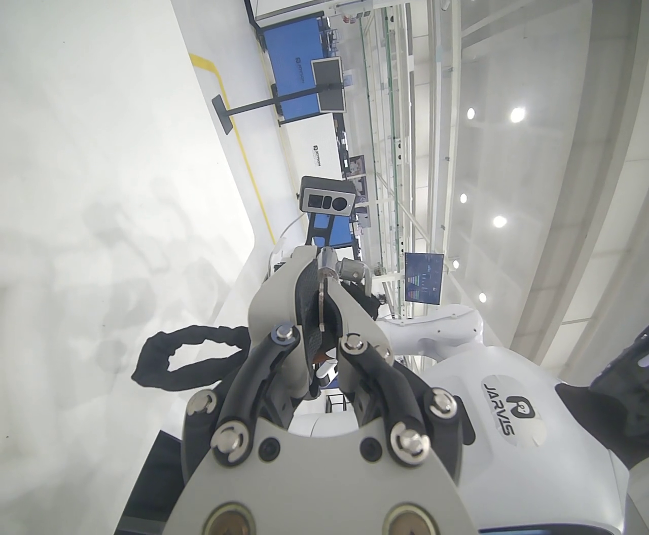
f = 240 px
Euclidean distance the spot at pixel x=225, y=96 to the thin metal key at x=320, y=303 = 303.8cm
Euclidean distance the spot at pixel x=525, y=301 to the silver lock cylinder at x=352, y=268 = 478.0cm
Euclidean distance the spot at pixel x=63, y=203 to the spot at pixel x=145, y=29 = 35.8cm
